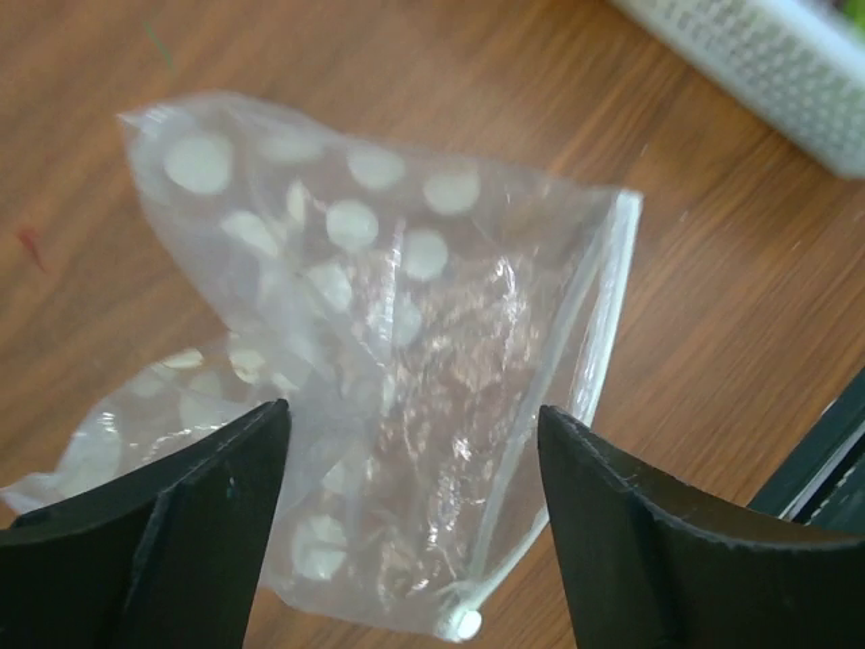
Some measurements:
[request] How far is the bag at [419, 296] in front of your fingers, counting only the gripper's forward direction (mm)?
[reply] Approx. 134mm
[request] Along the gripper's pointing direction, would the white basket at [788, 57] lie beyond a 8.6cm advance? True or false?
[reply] True
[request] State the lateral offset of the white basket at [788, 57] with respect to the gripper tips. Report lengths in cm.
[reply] Right by 17.9cm
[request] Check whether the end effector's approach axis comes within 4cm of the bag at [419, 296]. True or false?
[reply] False
